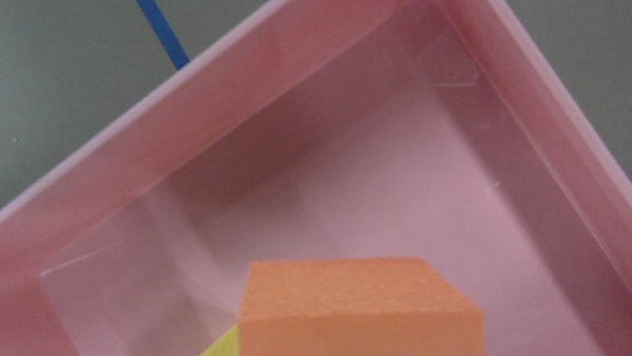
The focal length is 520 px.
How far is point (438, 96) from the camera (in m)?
0.260
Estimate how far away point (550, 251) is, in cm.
25.3
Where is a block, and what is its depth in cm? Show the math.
Location: (361, 336)
Endpoints: (239, 339), (484, 339)
Apparent span = 484 - 239 = 245 px
True span ≈ 4.6 cm
Depth = focal length * true span / apparent span = 520 * 4.6 / 245 = 9.8 cm
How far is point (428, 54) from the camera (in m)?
0.259
